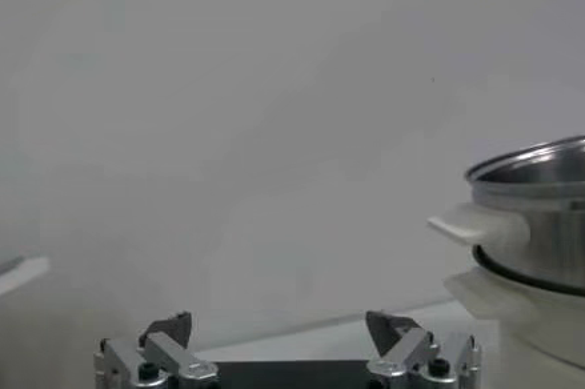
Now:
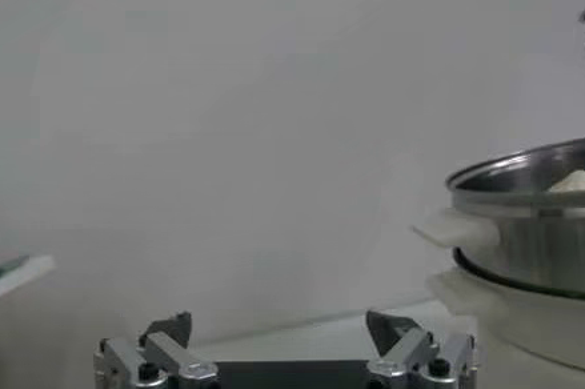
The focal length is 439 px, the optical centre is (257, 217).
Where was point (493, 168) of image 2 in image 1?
[517, 161]
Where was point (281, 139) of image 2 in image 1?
[286, 134]
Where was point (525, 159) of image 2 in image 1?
[553, 150]
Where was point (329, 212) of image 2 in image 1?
[337, 210]
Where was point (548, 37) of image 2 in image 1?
[566, 26]
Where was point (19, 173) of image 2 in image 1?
[14, 171]
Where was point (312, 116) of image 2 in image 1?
[318, 110]
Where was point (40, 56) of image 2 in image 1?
[35, 50]
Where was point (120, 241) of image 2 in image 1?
[119, 242]
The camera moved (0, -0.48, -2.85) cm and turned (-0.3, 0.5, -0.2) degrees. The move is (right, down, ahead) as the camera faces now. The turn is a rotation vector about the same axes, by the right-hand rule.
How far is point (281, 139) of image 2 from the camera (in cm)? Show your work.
Match in image 1: (286, 134)
Lens distortion: small
Corrected for the turn = (286, 134) rotated by (0.3, -0.5, 0.2) degrees = (282, 132)
Parallax in y = 132 - 139 = -7 px, too small to triangulate
Depth by eye: about 66.9 cm
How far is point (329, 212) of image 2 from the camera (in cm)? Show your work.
Match in image 1: (337, 210)
Lens distortion: small
Corrected for the turn = (337, 210) rotated by (0.3, -0.5, 0.2) degrees = (333, 208)
Parallax in x = 333 - 329 = 4 px, too small to triangulate
Depth by eye: about 68.5 cm
